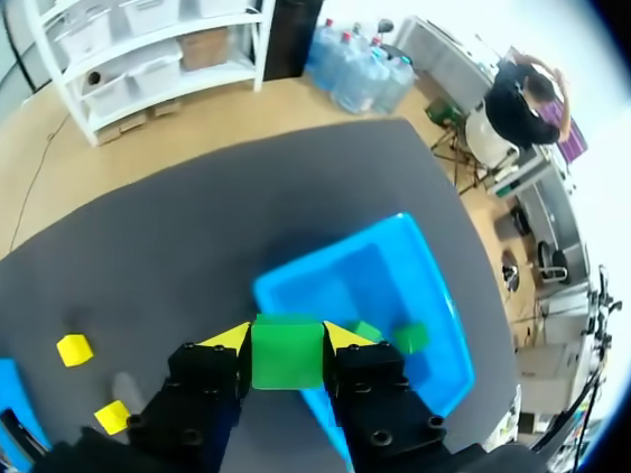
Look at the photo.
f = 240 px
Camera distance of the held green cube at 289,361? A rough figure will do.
11 centimeters.
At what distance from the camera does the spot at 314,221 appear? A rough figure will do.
28 centimeters.
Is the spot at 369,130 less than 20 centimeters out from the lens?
Nope.
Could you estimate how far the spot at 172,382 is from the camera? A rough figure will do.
7 centimeters.
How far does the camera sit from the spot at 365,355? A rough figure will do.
9 centimeters.
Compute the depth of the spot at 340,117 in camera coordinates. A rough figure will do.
139 centimeters.
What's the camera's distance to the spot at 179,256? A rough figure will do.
23 centimeters.
